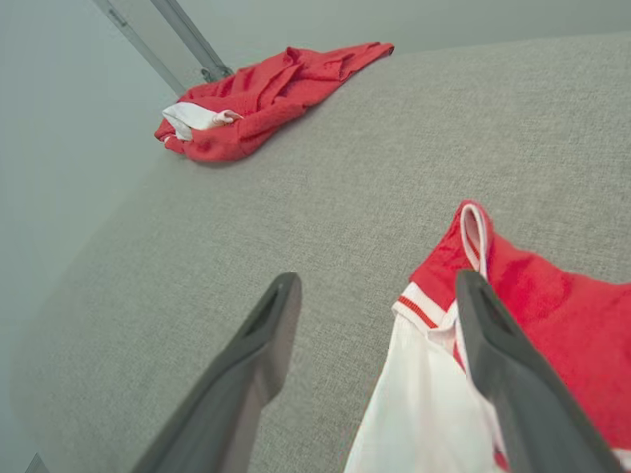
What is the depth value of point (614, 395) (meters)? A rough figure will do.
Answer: 0.13 m
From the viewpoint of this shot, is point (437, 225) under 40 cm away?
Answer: yes
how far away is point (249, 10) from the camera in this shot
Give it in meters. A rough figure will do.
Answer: 0.78 m
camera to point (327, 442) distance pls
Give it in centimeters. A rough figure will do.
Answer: 19 cm
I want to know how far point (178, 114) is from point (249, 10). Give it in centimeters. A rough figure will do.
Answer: 48 cm
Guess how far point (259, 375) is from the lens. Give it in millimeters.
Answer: 80 mm
